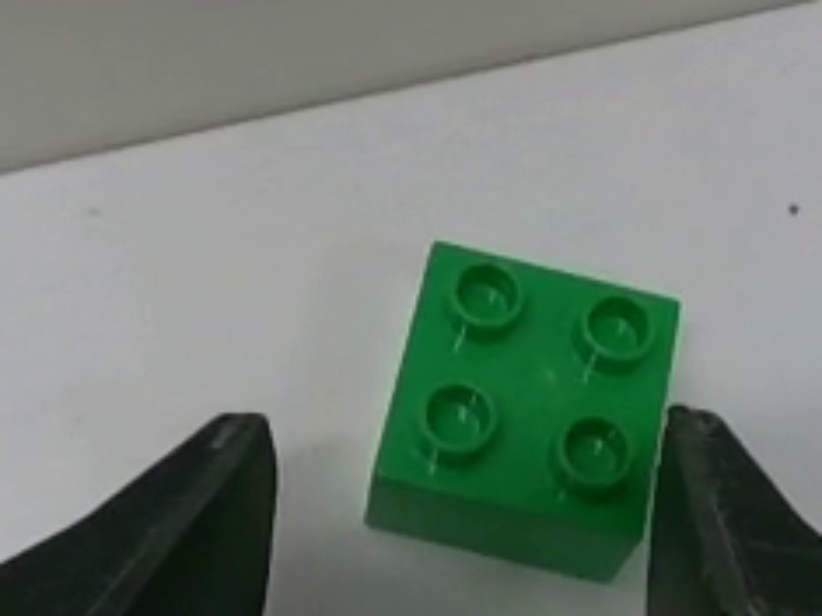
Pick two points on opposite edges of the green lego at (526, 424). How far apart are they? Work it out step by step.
True span ≈ 3.4 cm
Opposite edges: (495, 553), (563, 274)
Apparent span = √((563 - 495)² + (553 - 274)²) = 287 px
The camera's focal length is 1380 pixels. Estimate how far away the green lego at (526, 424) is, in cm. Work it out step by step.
Distance = focal length × true span / apparent span = 1380 × 3.4 / 287 = 16.3 cm
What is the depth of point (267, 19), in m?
0.178
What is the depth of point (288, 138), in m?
0.191
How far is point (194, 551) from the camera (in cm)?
11.8
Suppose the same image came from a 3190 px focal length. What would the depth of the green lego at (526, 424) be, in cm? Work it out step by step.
Distance = focal length × true span / apparent span = 3190 × 3.4 / 287 = 37.8 cm
